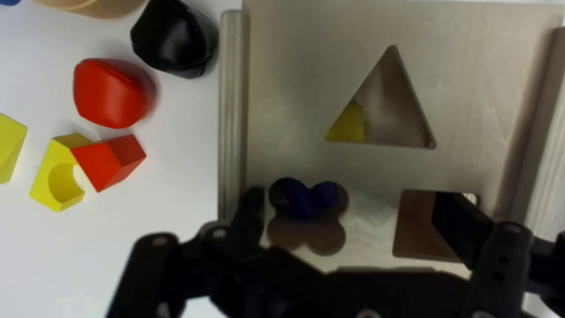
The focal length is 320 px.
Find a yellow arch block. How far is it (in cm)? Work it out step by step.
Position in the image: (58, 192)
Edges: (50, 208), (80, 134)
Span in pixels = sqrt((80 - 50)^2 + (208 - 134)^2) = 80 px
True span: about 6.9 cm
Depth = focal length * true span / span in pixels = 320 * 6.9 / 80 = 27.6 cm
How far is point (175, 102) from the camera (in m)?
0.283
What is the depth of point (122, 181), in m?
0.307
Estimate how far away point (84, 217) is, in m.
0.320
